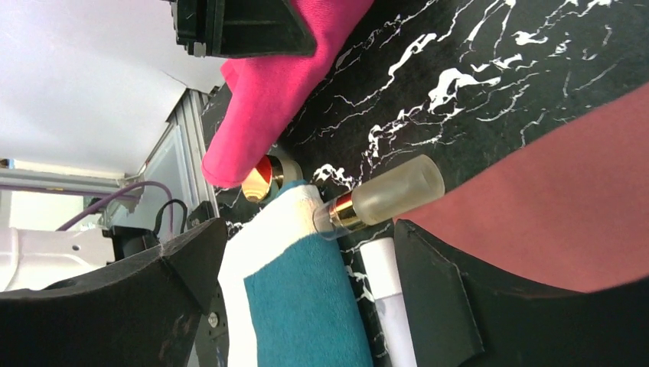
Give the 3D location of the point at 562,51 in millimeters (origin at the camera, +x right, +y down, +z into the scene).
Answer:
(161, -92, 223)

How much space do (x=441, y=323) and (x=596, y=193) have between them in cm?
15.4

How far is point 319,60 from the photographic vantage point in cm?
26.7

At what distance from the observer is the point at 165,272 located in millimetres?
93

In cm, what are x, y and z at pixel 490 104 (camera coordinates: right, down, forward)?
(12.6, -6.3, 25.1)

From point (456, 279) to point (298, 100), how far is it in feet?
0.782

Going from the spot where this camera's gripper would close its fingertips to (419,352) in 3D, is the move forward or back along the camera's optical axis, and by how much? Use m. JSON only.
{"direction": "back", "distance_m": 0.035}

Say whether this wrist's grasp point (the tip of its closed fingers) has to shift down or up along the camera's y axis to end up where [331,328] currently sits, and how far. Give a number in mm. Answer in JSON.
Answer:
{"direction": "down", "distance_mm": 104}

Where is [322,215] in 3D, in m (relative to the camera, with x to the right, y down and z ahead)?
(-0.002, 0.026, 0.309)

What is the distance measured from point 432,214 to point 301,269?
0.132 meters

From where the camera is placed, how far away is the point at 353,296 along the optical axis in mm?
296

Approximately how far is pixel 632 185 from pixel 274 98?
24.2cm

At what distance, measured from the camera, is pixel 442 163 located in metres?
0.271

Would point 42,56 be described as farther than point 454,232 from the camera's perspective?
Yes

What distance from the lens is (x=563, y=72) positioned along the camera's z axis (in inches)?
8.70

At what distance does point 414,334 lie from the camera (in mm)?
120

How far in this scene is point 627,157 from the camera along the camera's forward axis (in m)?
0.176

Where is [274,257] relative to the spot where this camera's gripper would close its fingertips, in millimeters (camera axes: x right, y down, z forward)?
(-44, 54, 189)

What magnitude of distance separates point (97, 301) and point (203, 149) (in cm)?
52.7

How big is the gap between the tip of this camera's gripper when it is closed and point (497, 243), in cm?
14.1

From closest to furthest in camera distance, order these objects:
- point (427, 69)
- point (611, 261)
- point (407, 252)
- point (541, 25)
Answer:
point (407, 252)
point (611, 261)
point (541, 25)
point (427, 69)

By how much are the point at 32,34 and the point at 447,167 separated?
558 millimetres

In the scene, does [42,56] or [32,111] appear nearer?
[42,56]

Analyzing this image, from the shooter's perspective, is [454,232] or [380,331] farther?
[380,331]

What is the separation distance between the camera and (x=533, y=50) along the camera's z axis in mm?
235

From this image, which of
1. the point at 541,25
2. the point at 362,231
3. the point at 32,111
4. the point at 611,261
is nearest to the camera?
the point at 611,261

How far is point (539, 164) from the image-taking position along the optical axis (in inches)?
7.98
